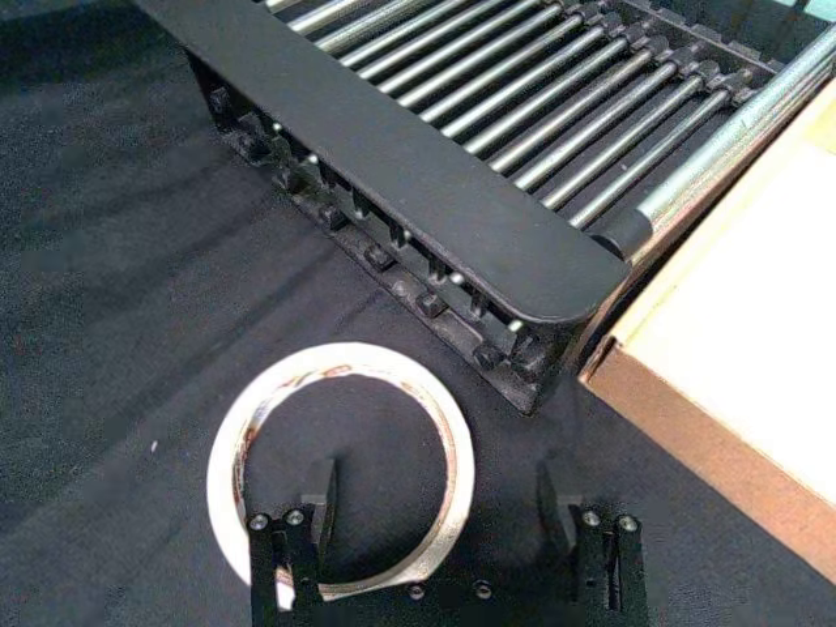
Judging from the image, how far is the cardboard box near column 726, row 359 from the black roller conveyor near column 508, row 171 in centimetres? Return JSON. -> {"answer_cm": 13.1}
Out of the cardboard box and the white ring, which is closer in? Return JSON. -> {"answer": "white ring"}
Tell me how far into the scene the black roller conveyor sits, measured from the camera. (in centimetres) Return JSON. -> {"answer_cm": 25.7}
